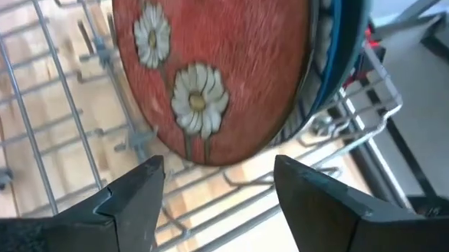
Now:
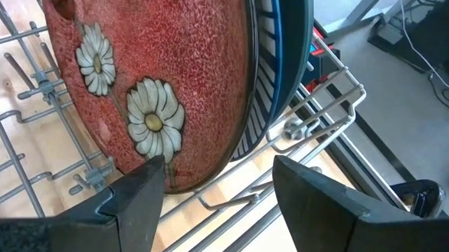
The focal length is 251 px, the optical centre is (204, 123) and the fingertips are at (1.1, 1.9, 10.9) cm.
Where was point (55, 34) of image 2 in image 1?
[117, 5]
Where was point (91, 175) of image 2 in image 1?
[133, 138]
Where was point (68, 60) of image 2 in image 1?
[125, 31]
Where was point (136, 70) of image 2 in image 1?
[190, 53]
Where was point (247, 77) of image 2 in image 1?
[295, 84]
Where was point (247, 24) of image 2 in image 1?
[305, 39]
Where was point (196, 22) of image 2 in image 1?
[256, 22]
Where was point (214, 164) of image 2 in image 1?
[249, 149]
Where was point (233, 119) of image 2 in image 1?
[273, 116]
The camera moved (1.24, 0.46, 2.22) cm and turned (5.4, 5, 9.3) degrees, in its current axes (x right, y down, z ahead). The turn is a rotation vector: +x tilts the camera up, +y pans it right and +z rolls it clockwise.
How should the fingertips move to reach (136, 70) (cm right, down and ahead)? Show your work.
In image 1: (190, 53)
Lens distortion: small
Corrected for the turn = (190, 53) rotated by (-5.4, -5, -9.3) degrees = (159, 82)
Parallax in x = 159 - 136 = 23 px
Pixels from centre = 159 - 204 = -45 px
Depth = (focal length * move right - pixels from centre * move ahead) / parallax = (251 * 1.24 - (-45) * 2.22) / 23 = (311.24 - (-99.9)) / 23 = 411.14 / 23 = 17.9 cm
Right of the camera = (x - centre x) * depth / focal length = (136 - 204) * 17.9 / 251 = -4.8 cm
Down from the camera = (y - centre y) * depth / focal length = (70 - 123) * 17.9 / 251 = -3.8 cm
Offset = (right, down, depth) - fingertips = (-4.8, -3.8, 17.9) - (1.1, 1.9, 10.9) = (-5.9, -5.7, 7.0) cm
Between the fingers? no
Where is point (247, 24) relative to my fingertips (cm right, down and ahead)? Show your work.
In image 1: (305, 39)
Lens distortion: small
Corrected for the turn = (305, 39) rotated by (-5.4, -5, -9.3) degrees = (266, 54)
Parallax in y = 54 - 24 = 30 px
Pixels from centre = 54 - 123 = -69 px
Depth = (focal length * move down - pixels from centre * move ahead) / parallax = (251 * 0.46 - (-69) * 2.22) / 30 = (115.46 - (-153.18)) / 30 = 268.64 / 30 = 9.0 cm
Right of the camera = (x - centre x) * depth / focal length = (247 - 204) * 9.0 / 251 = 1.5 cm
Down from the camera = (y - centre y) * depth / focal length = (24 - 123) * 9.0 / 251 = -3.5 cm
Offset = (right, down, depth) - fingertips = (1.5, -3.5, 9.0) - (1.1, 1.9, 10.9) = (0.4, -5.4, -1.9) cm
Between the fingers? no
